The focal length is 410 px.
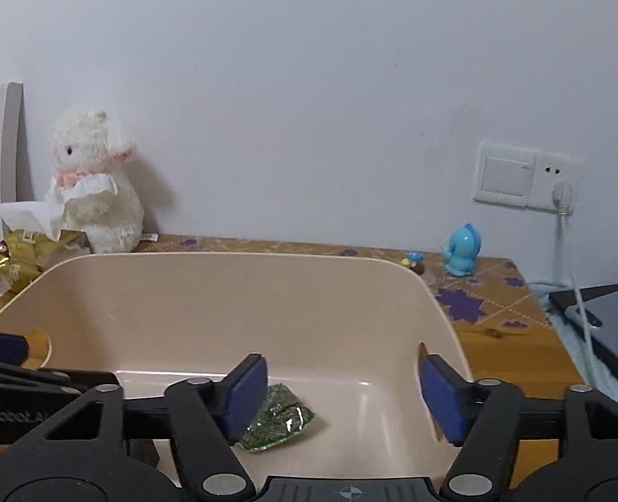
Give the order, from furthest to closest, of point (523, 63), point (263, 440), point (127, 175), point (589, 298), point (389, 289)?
point (127, 175) > point (589, 298) > point (523, 63) > point (389, 289) > point (263, 440)

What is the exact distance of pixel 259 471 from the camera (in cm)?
26.4

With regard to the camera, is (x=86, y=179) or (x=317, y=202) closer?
(x=86, y=179)

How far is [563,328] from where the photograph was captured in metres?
0.505

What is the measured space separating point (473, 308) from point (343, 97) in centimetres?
32.9

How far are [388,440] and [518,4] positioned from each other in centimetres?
56.4

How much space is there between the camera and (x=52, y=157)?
527 millimetres

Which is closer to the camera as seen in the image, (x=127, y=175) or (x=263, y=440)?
(x=263, y=440)

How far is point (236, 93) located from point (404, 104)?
237 mm

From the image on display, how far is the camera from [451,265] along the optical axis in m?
0.549

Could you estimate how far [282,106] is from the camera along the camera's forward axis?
565mm

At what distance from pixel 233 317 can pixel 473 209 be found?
41.3cm

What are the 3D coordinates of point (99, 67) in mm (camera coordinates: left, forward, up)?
(345, 567, 296)

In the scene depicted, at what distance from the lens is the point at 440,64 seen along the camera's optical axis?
0.511 m

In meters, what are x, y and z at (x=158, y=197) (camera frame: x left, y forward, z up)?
(0.246, 0.648, 0.087)

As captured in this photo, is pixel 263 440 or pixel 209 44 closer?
pixel 263 440

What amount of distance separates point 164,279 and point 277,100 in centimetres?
34.2

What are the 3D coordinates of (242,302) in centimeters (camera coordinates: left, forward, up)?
(5.4, 33.0, -4.1)

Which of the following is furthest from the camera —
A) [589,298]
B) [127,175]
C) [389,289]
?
[127,175]

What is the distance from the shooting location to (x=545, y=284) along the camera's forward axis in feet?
2.007

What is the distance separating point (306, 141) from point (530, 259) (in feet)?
1.299

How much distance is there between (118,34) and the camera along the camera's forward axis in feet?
1.779

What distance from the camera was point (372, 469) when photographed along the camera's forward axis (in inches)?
10.28
